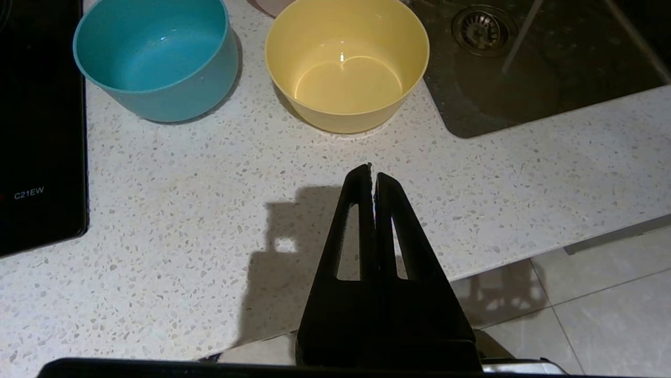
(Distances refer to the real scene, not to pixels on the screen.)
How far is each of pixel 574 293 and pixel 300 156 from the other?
39.30 inches

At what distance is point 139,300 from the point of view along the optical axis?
245 millimetres

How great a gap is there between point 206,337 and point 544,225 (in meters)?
0.259

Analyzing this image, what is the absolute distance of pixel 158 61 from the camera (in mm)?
309

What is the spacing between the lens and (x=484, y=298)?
0.942 meters

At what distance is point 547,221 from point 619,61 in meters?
0.178

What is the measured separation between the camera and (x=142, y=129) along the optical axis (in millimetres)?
297

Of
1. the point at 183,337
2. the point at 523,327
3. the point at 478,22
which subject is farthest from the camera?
the point at 523,327

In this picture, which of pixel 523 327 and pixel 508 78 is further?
pixel 523 327

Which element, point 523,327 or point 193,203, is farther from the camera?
point 523,327

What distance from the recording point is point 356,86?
0.302 metres

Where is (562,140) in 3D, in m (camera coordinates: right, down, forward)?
(0.188, -0.044, 0.280)

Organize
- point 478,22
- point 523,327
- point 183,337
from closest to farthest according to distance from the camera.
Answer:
point 183,337, point 478,22, point 523,327

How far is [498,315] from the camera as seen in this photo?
3.028 feet

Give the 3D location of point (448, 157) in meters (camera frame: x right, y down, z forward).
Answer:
(0.092, -0.030, 0.279)

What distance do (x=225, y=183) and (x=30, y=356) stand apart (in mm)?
175

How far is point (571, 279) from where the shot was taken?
0.952m

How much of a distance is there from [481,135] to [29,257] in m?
0.369

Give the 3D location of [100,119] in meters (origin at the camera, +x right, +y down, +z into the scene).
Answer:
(-0.209, -0.066, 0.300)

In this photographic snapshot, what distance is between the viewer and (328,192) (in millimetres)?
272

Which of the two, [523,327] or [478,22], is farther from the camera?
[523,327]

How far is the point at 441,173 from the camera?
0.275m

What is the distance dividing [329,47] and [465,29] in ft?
0.428
